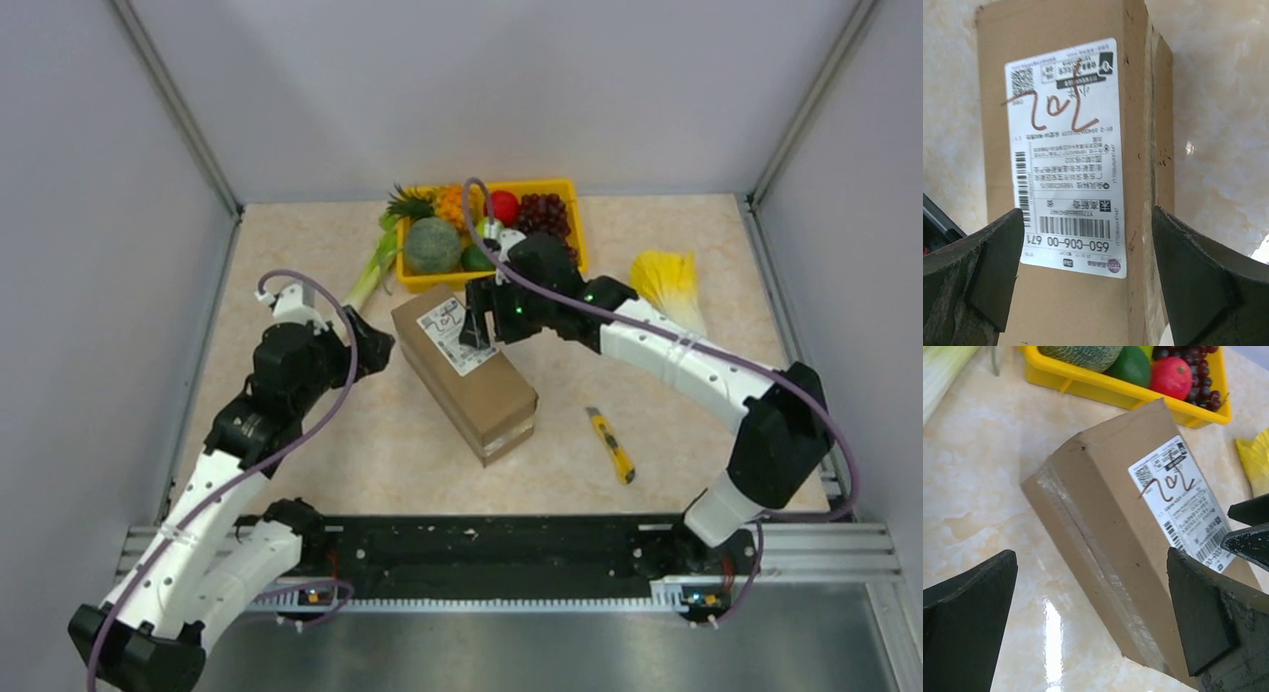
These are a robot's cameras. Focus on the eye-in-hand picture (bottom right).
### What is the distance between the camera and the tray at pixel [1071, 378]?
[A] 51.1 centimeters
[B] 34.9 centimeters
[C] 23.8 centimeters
B

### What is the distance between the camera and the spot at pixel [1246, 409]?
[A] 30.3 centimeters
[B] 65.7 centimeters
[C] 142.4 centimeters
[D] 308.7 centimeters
B

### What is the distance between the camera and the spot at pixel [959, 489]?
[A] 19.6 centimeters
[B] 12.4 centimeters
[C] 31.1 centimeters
C

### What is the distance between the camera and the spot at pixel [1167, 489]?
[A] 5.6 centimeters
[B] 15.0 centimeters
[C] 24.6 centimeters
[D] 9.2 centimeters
C

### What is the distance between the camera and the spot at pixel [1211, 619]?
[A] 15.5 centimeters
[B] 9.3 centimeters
B

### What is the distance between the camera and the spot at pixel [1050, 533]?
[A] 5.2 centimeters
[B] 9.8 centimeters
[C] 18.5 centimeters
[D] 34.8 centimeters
D

